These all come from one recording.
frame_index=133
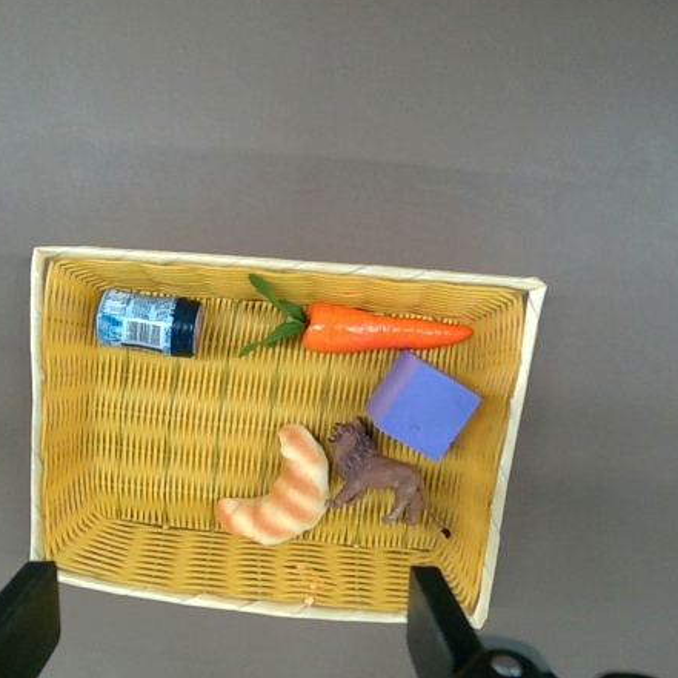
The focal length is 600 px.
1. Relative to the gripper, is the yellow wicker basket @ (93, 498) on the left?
Yep.
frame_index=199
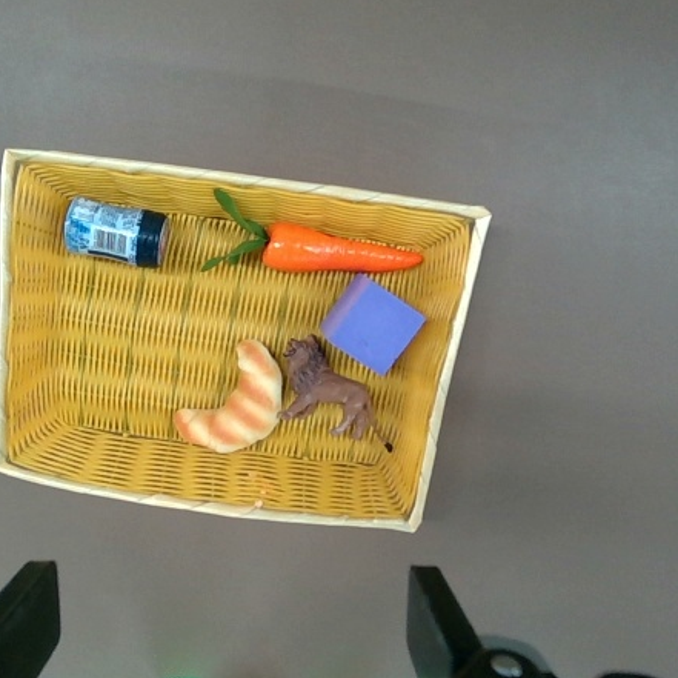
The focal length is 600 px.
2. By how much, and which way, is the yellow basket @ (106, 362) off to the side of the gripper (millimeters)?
148 mm left.
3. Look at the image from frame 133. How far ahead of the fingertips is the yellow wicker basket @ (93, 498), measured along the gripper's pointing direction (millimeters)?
Approx. 373 mm.
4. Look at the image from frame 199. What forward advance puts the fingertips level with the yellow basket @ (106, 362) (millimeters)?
Approx. 404 mm.
